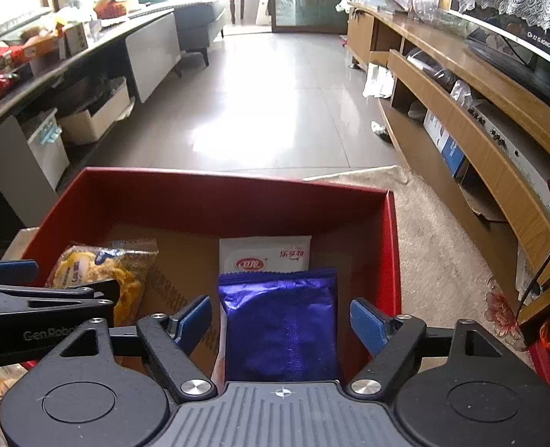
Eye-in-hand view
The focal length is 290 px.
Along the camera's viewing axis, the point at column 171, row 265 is 0.234 m out.
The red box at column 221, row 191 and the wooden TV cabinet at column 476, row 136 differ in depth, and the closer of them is the red box.
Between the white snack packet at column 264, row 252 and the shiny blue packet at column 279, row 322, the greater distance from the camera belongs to the white snack packet.
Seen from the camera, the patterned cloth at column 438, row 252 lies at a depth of 0.230 m.
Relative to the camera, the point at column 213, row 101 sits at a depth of 1.070 m.
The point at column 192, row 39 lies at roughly 1.249 m from the camera.
